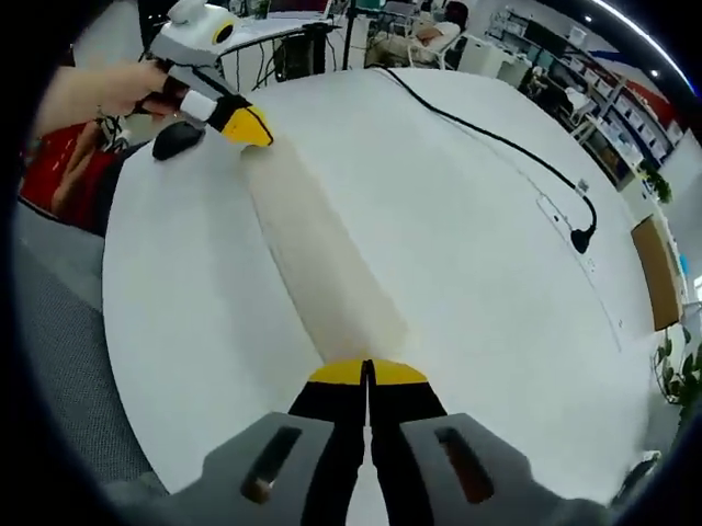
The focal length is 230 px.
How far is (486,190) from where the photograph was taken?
0.244 metres

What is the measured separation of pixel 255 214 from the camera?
200 millimetres

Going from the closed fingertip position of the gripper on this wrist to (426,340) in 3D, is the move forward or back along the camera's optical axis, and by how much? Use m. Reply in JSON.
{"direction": "forward", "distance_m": 0.035}

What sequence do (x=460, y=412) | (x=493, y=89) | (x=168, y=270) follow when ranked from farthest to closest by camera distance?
(x=493, y=89)
(x=168, y=270)
(x=460, y=412)

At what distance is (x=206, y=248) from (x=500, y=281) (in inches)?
10.88

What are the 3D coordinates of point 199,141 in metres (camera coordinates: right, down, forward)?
(-0.244, -0.170, 0.250)

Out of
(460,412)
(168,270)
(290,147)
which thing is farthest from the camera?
(290,147)

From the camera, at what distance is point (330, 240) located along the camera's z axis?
18.5 centimetres

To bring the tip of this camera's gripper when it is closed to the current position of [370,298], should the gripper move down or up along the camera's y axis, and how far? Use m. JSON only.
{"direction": "up", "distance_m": 0.025}

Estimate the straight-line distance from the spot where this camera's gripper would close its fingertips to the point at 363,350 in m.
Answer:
0.028

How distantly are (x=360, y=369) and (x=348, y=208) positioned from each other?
0.150 m

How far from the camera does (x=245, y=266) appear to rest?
177 mm

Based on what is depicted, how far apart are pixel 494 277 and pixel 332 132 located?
251mm

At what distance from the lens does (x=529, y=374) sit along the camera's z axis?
0.150 metres

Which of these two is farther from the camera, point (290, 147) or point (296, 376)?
point (290, 147)

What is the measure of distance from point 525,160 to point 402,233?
0.970 ft

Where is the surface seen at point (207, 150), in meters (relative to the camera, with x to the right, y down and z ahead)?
(-0.212, -0.144, 0.241)

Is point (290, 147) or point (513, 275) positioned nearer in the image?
point (513, 275)

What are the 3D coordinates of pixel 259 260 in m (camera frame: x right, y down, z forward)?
(-0.087, 0.003, 0.181)

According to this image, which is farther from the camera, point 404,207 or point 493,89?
point 493,89

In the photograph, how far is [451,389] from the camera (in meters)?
0.146

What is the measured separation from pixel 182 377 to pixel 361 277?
0.579 ft

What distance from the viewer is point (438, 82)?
40.9 cm

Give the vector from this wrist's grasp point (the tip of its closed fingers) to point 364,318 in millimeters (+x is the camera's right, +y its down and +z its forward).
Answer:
(-10, -12, 32)

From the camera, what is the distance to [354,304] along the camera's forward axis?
0.163 m

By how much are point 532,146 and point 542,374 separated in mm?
414

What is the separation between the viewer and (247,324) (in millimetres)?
157
